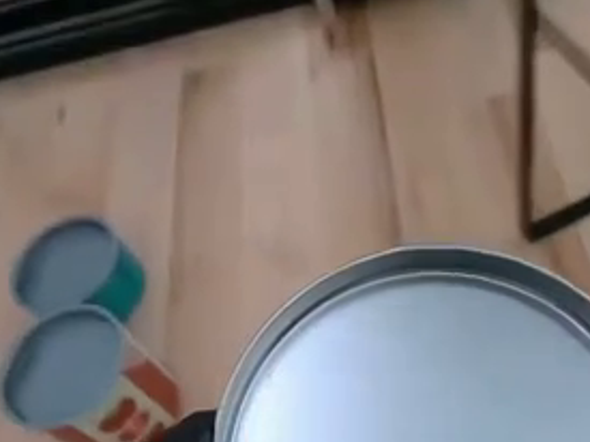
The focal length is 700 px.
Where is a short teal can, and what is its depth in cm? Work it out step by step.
Pixel: (78, 269)
Edges: (16, 264), (143, 271)
Span in the image = √((143 - 16)² + (271 - 264)²) = 127 px
Real span ≈ 7.2 cm
Depth = focal length × real span / span in the image = 700 × 7.2 / 127 = 39.7 cm
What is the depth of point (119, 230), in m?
0.43
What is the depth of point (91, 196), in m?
0.45
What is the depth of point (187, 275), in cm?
40.4
